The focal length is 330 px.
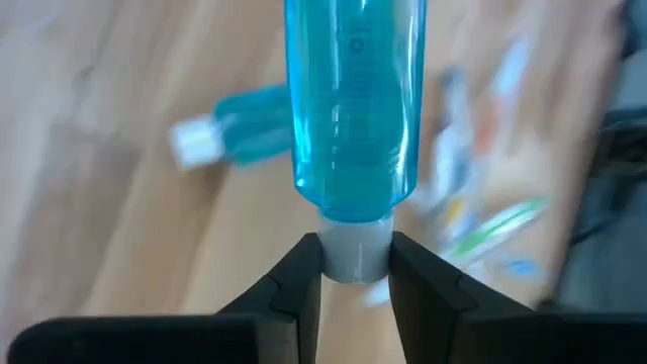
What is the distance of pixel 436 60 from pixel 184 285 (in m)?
0.223

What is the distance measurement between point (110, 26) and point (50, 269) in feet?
0.391

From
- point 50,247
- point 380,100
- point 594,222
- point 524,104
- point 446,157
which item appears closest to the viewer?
point 380,100

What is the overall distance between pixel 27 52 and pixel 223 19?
0.292 feet

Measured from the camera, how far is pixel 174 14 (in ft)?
0.545

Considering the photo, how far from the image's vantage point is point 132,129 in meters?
0.163

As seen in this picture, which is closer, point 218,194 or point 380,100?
point 380,100

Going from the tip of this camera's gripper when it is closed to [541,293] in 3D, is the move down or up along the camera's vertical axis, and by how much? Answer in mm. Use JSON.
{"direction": "down", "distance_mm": 85}

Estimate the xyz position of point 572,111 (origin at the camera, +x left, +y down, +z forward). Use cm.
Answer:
(-23.4, -7.0, 30.7)

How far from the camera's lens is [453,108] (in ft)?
0.785

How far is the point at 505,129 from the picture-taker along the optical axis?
0.893 ft

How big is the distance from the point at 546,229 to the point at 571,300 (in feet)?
0.301

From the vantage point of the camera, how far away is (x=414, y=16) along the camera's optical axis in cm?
7.7

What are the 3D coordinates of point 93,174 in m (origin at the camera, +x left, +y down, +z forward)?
(0.113, -0.005, 0.157)

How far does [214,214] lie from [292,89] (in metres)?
0.117

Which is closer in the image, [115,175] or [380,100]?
[380,100]

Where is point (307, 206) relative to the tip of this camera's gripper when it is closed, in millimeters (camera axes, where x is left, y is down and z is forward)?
(21, -6, 95)

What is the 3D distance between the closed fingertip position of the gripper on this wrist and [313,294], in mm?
35

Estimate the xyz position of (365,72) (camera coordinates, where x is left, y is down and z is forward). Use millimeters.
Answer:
(-10, -27, 78)

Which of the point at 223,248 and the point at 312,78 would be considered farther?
the point at 223,248

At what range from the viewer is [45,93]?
14.8cm

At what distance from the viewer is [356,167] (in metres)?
0.085

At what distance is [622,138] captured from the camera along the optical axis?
29.7cm

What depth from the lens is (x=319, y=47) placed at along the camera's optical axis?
0.257 feet

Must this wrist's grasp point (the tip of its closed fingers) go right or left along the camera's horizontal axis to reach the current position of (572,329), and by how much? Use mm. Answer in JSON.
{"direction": "right", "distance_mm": 17}

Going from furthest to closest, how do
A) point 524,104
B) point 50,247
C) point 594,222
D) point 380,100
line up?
point 594,222 > point 524,104 > point 50,247 > point 380,100

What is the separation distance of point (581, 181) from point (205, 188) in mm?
351
